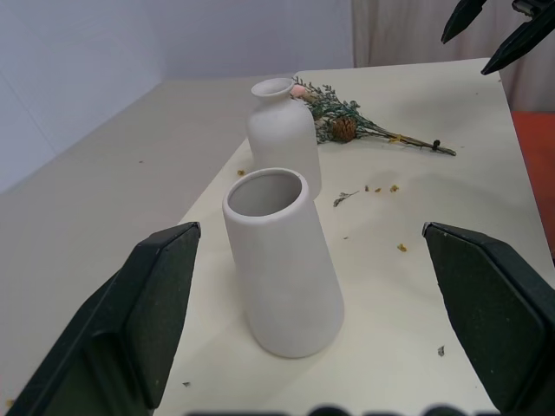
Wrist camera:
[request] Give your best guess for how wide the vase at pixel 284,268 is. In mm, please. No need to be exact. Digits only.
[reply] 65
